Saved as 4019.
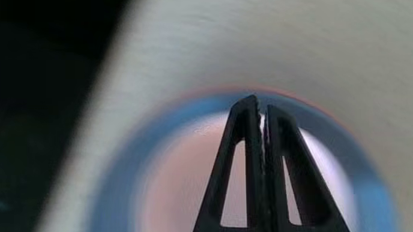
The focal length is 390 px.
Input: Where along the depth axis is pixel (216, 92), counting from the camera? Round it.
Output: Roughly 28 centimetres.
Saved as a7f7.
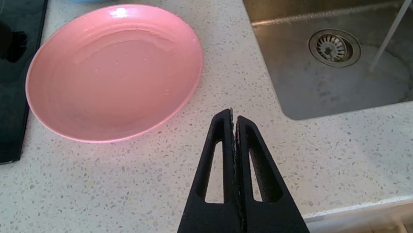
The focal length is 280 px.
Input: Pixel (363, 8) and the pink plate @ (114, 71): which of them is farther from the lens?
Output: I'd go with pixel (363, 8).
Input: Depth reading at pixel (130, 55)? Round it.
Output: Close to 36 centimetres.
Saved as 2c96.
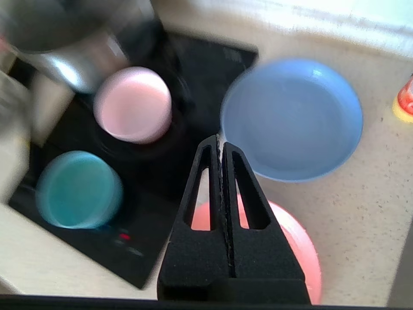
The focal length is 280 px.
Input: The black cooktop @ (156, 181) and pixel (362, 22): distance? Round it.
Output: That's roughly 42 centimetres.
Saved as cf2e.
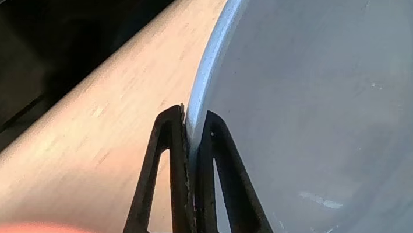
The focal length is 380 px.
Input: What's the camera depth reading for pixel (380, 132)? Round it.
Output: Looks like 22 centimetres.
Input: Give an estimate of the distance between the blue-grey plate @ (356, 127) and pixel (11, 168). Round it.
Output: Roughly 20 centimetres.
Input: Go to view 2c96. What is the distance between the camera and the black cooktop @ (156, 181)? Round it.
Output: About 46 centimetres from the camera.
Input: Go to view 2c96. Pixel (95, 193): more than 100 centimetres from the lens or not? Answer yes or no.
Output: no
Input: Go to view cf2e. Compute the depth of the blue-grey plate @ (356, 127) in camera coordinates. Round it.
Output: The blue-grey plate @ (356, 127) sits about 21 centimetres away.
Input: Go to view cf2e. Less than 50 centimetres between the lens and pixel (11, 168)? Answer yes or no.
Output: yes
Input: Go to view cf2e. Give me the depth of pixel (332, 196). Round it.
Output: Maybe 22 centimetres.
